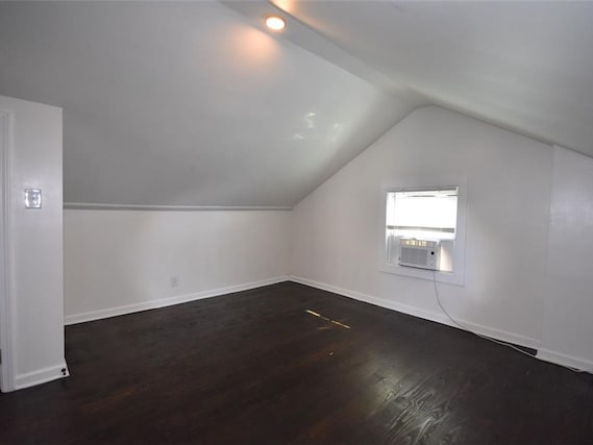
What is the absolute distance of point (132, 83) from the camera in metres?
2.15

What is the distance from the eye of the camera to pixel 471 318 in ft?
10.4

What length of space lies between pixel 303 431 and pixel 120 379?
1.38 metres

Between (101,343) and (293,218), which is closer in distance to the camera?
(101,343)

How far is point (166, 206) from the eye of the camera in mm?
3760

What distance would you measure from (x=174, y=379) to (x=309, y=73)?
2553 mm

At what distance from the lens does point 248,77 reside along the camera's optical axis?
2399 millimetres

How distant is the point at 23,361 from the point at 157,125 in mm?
1945

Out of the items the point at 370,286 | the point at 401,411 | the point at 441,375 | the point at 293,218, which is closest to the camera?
the point at 401,411

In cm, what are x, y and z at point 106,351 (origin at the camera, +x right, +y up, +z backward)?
(-160, -109, -263)

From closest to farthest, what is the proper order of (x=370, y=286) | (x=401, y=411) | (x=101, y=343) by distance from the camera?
(x=401, y=411) → (x=101, y=343) → (x=370, y=286)

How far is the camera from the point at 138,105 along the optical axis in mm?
2325

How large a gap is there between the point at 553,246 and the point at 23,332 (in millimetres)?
4086

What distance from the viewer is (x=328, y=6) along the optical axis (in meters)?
1.43

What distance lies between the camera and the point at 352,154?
412cm

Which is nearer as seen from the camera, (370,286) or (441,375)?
(441,375)

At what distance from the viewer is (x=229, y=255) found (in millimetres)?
4442

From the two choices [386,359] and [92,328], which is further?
[92,328]

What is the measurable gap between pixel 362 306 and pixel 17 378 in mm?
3257

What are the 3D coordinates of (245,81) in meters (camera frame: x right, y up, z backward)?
(-0.40, 1.10, -2.43)

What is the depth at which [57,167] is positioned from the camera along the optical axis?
88.3 inches

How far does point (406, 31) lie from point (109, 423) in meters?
2.56

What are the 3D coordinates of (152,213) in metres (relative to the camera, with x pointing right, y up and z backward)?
(-1.72, 0.11, -3.72)
